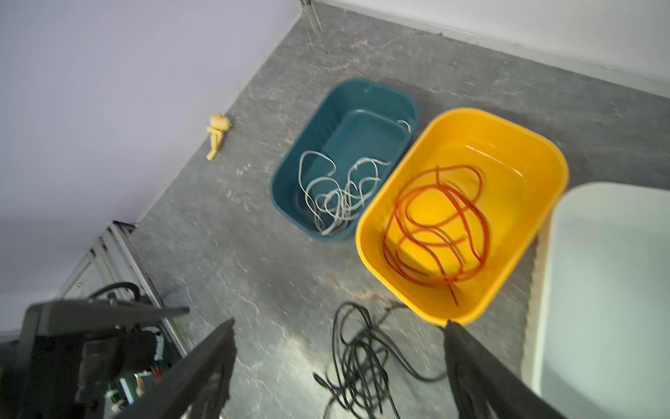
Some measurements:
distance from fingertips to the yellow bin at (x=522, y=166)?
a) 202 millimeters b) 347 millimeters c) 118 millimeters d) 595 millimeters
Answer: b
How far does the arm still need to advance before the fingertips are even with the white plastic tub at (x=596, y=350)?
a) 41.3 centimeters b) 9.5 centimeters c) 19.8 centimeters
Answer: b
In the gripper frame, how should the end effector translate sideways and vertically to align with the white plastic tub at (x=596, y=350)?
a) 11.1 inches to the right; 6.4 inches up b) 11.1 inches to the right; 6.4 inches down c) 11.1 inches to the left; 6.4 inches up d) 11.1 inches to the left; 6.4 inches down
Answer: b
